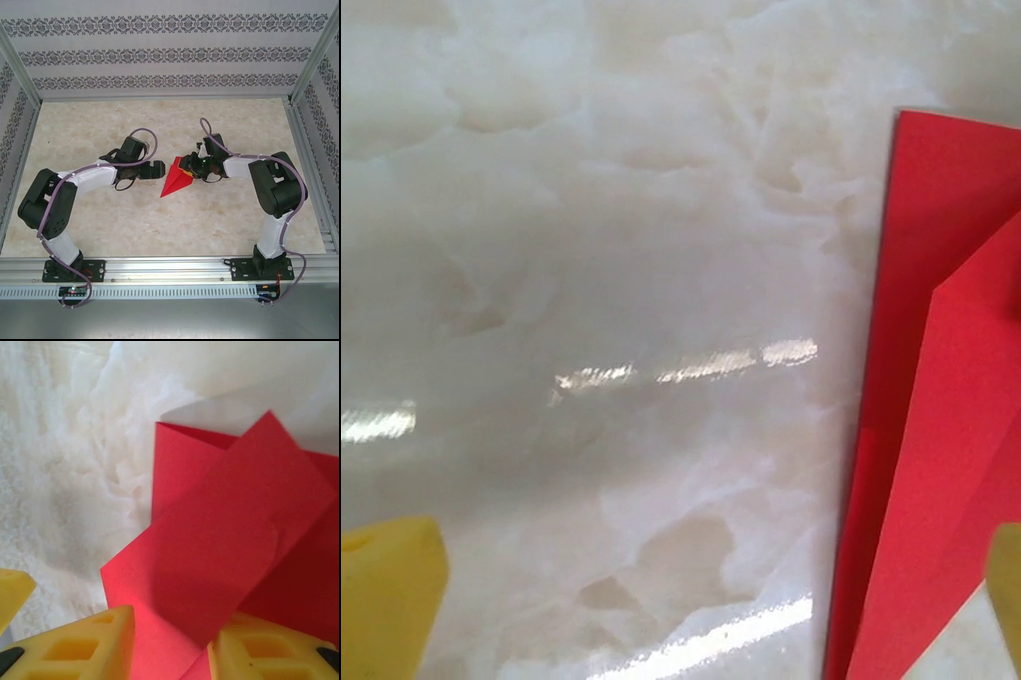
> Is the plane at [963, 411] or the spot at [548, 267] the nearer one?
The spot at [548, 267].
> Is the spot at [793, 436] or the spot at [378, 415] the nearer one?
The spot at [378, 415].
> Is the spot at [646, 328] or the spot at [940, 155] the nearer one?
The spot at [646, 328].
